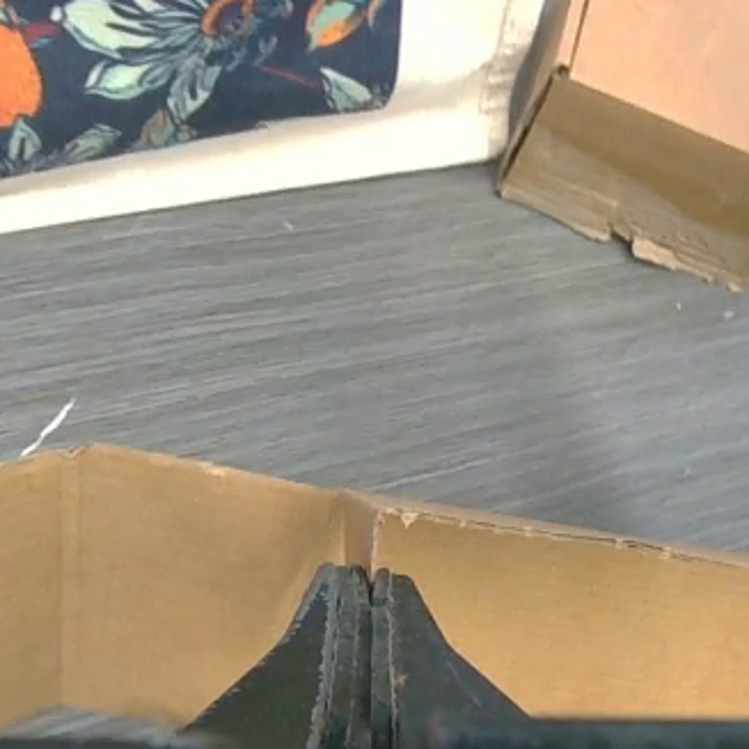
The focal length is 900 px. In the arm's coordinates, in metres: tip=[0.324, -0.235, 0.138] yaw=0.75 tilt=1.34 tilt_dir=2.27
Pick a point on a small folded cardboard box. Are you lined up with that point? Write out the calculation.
Small folded cardboard box: pixel (697, 106)
Spot straight below the gripper: (283, 734)
Offset right in the picture ≈ 0.124 m
Offset up in the picture ≈ 0.202 m
Picture right, in the arm's axes = (cos(yaw), sin(yaw)) = (cos(0.75), sin(0.75)) = (0.732, 0.682)
Picture up, in the arm's axes = (-sin(yaw), cos(yaw)) = (-0.682, 0.732)
Move = offset right × picture right + offset up × picture up = 0.124 × (0.732, 0.682) + 0.202 × (-0.682, 0.732) = (-0.047, 0.232) m
Goal = tip + move = (0.324, -0.235) + (-0.047, 0.232) = (0.277, -0.003) m
Length of the move = √((-0.047)² + 0.232²) = 0.237 m
Lined up (within 0.02 m)? 0.237 ≥ 0.02, so no
